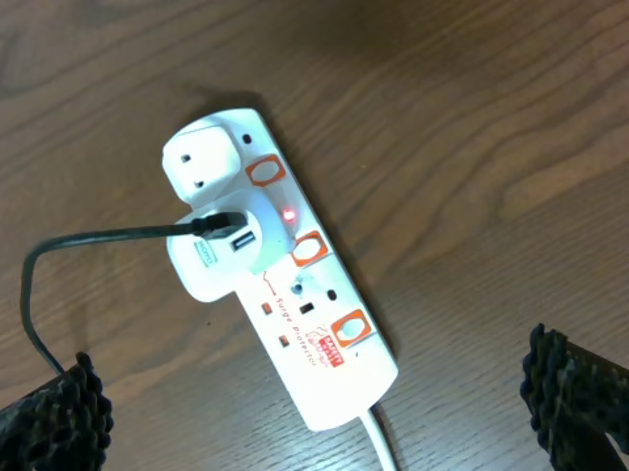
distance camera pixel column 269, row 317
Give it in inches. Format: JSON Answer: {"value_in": 10.3}
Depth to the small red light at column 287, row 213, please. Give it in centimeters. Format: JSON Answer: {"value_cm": 25.7}
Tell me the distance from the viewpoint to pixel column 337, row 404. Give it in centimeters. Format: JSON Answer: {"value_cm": 25.4}
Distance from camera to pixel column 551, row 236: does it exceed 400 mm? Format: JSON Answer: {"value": false}
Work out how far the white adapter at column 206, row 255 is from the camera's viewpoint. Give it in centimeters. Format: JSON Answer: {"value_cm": 23.4}
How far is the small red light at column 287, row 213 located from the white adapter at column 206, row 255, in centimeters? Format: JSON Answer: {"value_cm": 5.5}
